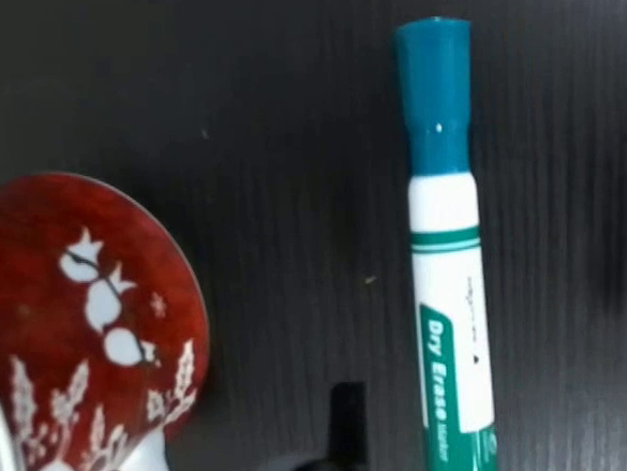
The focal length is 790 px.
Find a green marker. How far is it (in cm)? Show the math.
Pixel: (456, 327)
Opposite edges: (412, 285), (483, 280)
Span in pixels = sqrt((483 - 412)^2 + (285 - 280)^2) = 71 px
True span: about 1.6 cm
Depth = focal length * true span / span in pixels = 790 * 1.6 / 71 = 17.8 cm
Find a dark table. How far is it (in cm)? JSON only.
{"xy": [289, 93], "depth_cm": 20.9}
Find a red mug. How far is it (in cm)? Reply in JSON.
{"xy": [96, 275], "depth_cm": 19.1}
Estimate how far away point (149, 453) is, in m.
0.216
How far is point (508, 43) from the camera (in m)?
0.195
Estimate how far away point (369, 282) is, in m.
0.218
